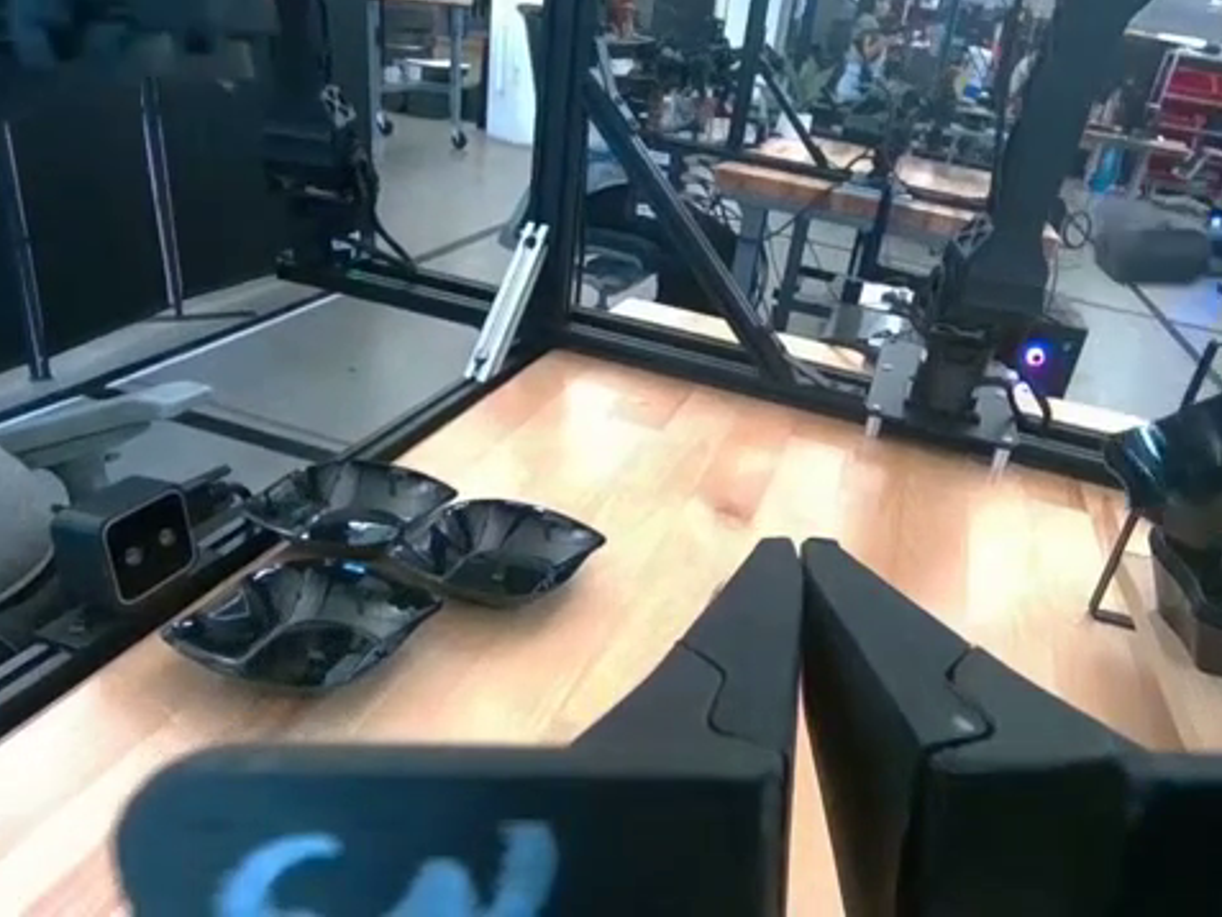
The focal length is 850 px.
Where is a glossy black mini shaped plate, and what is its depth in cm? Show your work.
Position in the image: (318, 618)
Edges: (165, 624), (416, 624)
Size in pixels = 416 - 165 = 251 px
Physical size ~ 10.0 cm
Distance = focal length * physical size / size in pixels = 850 * 10.0 / 251 = 33.9 cm
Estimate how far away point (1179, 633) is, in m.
0.387
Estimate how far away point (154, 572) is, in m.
0.354
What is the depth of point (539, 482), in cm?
51.5
